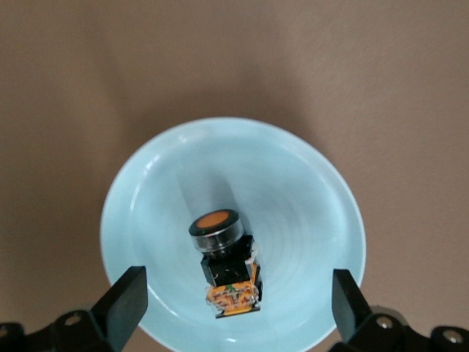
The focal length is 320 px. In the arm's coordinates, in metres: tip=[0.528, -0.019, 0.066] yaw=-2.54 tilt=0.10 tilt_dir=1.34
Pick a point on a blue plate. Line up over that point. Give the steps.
Blue plate: pixel (146, 202)
Spot straight below the gripper: (254, 226)
Gap right in the image ≈ -0.077 m
Gap up in the image ≈ 0.018 m
Image right, in the arm's axes = (cos(yaw), sin(yaw)) = (cos(-2.54), sin(-2.54)) = (-0.824, -0.566)
Image up, in the arm's axes = (-sin(yaw), cos(yaw)) = (0.566, -0.824)
Move = gap right × image right + gap up × image up = -0.077 × (-0.824, -0.566) + 0.018 × (0.566, -0.824) = (0.074, 0.029) m
Goal = tip + move = (0.528, -0.019) + (0.074, 0.029) = (0.602, 0.010) m
Length of the move = √(0.074² + 0.029²) = 0.079 m
Lined up before the move (within 0.02 m)? 0.079 ≥ 0.02, so no
